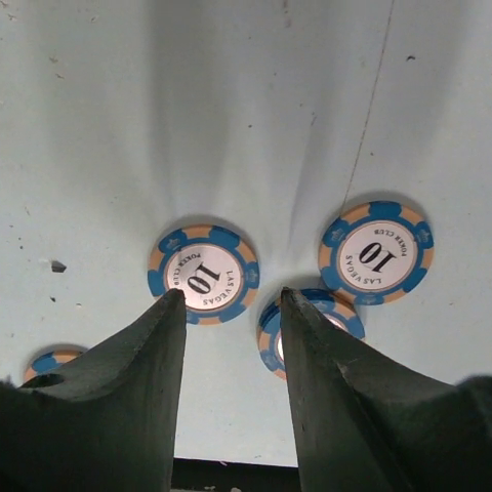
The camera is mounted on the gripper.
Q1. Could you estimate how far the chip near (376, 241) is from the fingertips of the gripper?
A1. 2.1 inches

